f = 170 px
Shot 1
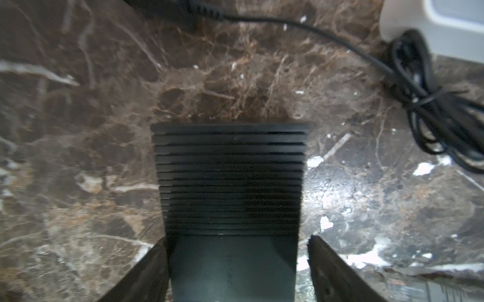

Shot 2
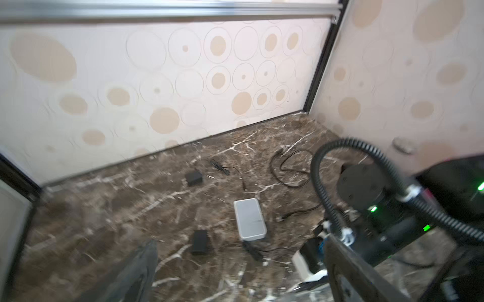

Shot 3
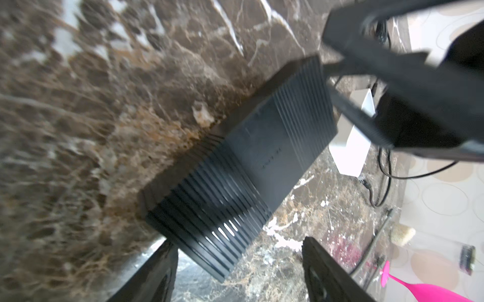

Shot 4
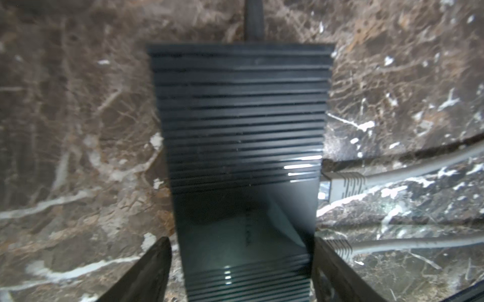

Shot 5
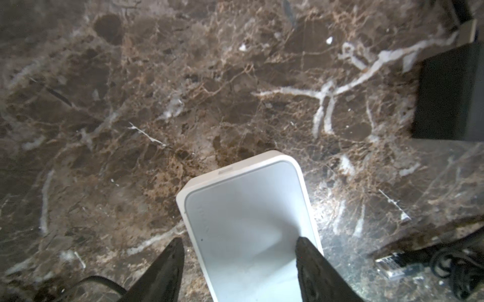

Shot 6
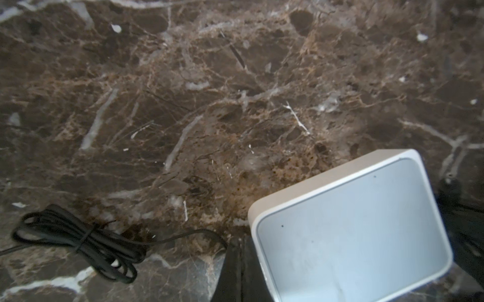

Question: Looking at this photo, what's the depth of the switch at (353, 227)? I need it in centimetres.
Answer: 9.6

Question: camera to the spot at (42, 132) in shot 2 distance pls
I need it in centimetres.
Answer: 47.9

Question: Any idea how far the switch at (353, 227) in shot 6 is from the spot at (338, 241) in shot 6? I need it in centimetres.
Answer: 1.1

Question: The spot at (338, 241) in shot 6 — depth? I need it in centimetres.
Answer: 9.5

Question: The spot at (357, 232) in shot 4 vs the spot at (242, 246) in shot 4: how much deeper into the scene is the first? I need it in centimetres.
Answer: 4.4

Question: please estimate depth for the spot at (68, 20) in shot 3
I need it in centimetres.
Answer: 7.2

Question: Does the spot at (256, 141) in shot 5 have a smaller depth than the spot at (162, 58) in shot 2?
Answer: yes

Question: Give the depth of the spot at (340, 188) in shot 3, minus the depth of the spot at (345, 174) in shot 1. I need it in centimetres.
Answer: 16.1

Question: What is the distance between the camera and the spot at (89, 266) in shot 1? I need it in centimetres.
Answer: 11.9

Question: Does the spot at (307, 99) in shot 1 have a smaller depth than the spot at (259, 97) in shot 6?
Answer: yes

